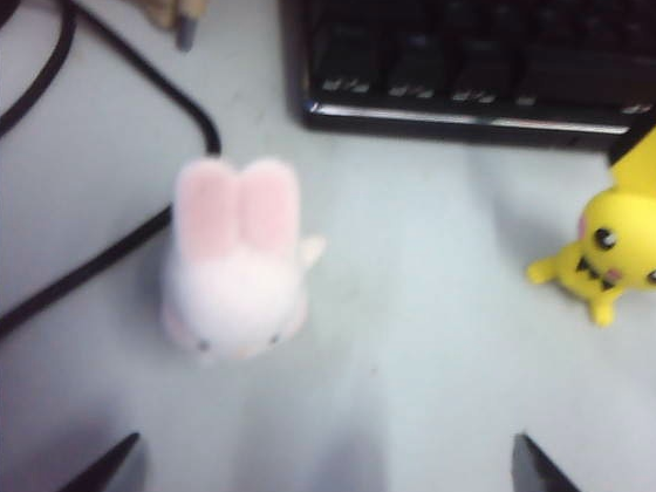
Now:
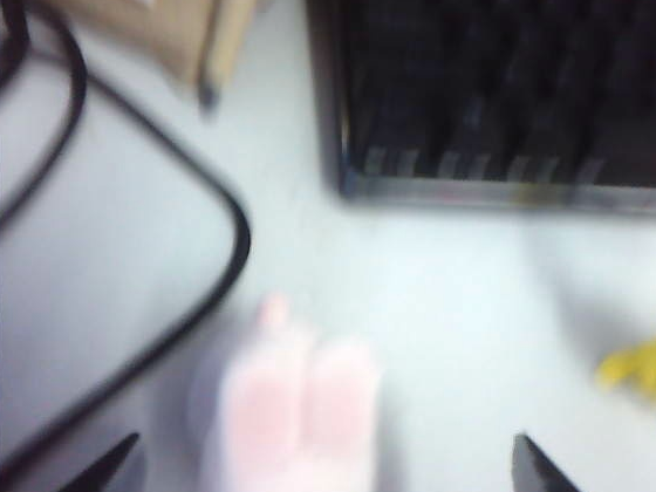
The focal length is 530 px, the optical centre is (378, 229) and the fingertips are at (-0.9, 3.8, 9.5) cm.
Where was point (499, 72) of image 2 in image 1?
[443, 8]
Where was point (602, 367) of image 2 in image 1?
[532, 268]
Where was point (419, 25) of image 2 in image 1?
out of view
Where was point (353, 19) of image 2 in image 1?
out of view
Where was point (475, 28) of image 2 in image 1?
out of view
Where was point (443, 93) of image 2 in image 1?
[392, 22]
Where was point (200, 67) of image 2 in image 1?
[175, 9]
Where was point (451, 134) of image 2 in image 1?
[399, 58]
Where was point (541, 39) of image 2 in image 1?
out of view
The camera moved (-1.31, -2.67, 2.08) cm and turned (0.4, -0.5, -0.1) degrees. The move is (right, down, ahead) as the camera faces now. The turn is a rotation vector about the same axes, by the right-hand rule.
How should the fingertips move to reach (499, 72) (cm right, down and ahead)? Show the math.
In image 1: (443, 8)
Lens distortion: small
Without the rotation = (443, 8) rotated by (-0.4, 0.5, 0.1) degrees = (448, 12)
Parallax in y = 12 - 72 = -60 px
Pixels from centre = 12 - 229 = -217 px
Depth = (focal length * move down - pixels from centre * move ahead) / parallax = (530 * (-2.67) - (-217) * 2.08) / (-60) = (-1415.1 - (-451.36)) / (-60) = -963.74 / (-60) = 16.1 cm
Right of the camera = (x - centre x) * depth / focal length = (499 - 378) * 16.1 / 530 = 3.7 cm
Down from the camera = (y - centre y) * depth / focal length = (72 - 229) * 16.1 / 530 = -4.8 cm
Offset = (right, down, depth) - fingertips = (3.7, -4.8, 16.1) - (-0.9, 3.8, 9.5) = (4.6, -8.6, 6.6) cm
Between the fingers? no
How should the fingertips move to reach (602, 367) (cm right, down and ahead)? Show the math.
In image 1: (532, 268)
Lens distortion: small
Without the rotation = (532, 268) rotated by (-0.4, 0.5, 0.1) degrees = (537, 272)
Parallax in y = 272 - 367 = -95 px
Pixels from centre = 272 - 229 = 43 px
Depth = (focal length * move down - pixels from centre * move ahead) / parallax = (530 * (-2.67) - 43 * 2.08) / (-95) = (-1415.1 - 89.44) / (-95) = -1504.54 / (-95) = 15.8 cm
Right of the camera = (x - centre x) * depth / focal length = (602 - 378) * 15.8 / 530 = 6.7 cm
Down from the camera = (y - centre y) * depth / focal length = (367 - 229) * 15.8 / 530 = 4.1 cm
Offset = (right, down, depth) - fingertips = (6.7, 4.1, 15.8) - (-0.9, 3.8, 9.5) = (7.6, 0.3, 6.3) cm
Between the fingers? no
